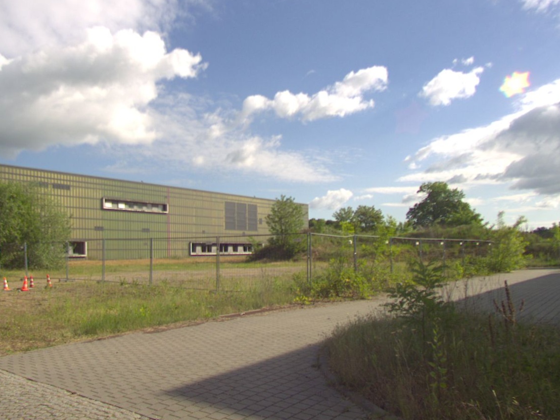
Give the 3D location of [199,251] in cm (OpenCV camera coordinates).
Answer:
(-1185, 582, 7097)

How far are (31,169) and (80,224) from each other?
823 cm

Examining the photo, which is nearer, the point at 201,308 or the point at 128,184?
the point at 201,308

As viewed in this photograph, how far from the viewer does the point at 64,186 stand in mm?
52482

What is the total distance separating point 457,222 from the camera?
7990 centimetres

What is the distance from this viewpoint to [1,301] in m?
14.0

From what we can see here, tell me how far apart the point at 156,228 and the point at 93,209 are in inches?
401

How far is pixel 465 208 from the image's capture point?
79.6m

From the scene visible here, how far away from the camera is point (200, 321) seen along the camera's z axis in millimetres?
9741

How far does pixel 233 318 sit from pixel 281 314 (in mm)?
1193

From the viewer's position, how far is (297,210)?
60.9 meters

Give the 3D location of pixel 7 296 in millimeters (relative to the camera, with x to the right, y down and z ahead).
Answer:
(-9361, 2866, 15701)

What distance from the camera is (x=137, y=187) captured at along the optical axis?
202 feet

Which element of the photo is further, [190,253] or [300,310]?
[190,253]

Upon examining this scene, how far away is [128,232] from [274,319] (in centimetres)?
5314

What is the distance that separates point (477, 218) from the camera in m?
78.7

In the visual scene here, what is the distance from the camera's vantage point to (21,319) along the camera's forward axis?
398 inches

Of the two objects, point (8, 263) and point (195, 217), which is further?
point (195, 217)

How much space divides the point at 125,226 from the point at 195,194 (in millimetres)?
14037

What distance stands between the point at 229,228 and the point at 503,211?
157 ft

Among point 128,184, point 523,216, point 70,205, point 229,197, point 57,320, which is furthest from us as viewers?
point 229,197

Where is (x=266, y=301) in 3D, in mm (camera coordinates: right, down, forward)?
(-353, 2282, 12641)

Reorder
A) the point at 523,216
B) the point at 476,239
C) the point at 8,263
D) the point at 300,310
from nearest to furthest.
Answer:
the point at 300,310, the point at 8,263, the point at 523,216, the point at 476,239
